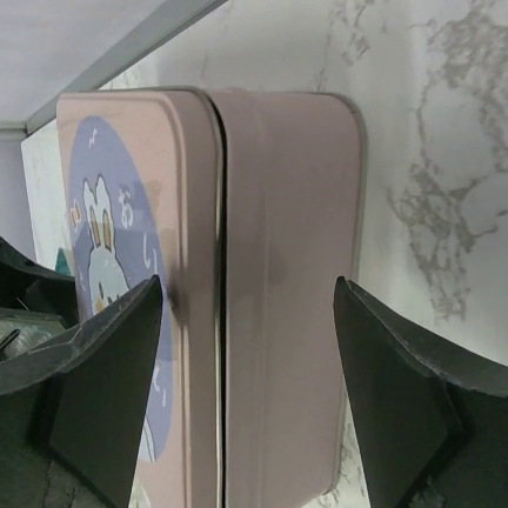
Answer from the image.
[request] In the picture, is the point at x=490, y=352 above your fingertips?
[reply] no
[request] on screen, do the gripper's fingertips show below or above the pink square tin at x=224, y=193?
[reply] below
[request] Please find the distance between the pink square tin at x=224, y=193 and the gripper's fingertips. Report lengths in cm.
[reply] 3.3 cm
